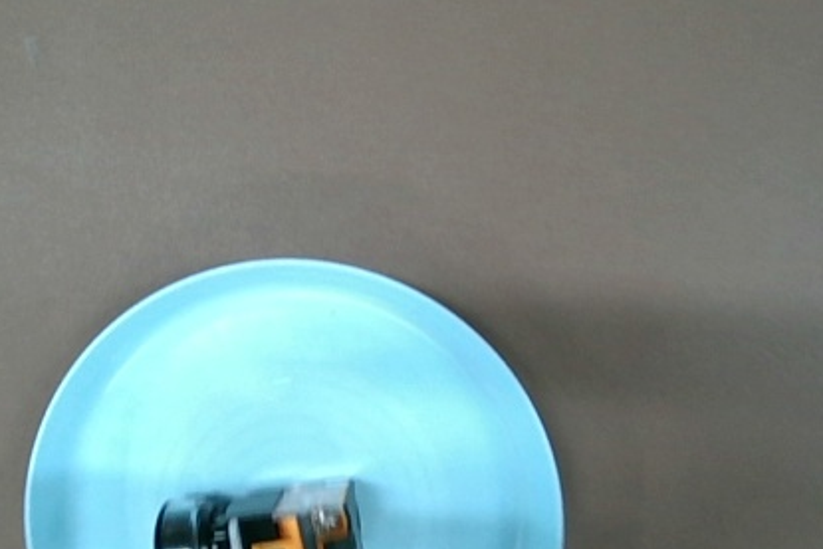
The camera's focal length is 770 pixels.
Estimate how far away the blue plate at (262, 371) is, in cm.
26.5
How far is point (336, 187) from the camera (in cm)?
26.6
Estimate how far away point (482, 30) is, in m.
0.256
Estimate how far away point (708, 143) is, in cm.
25.7
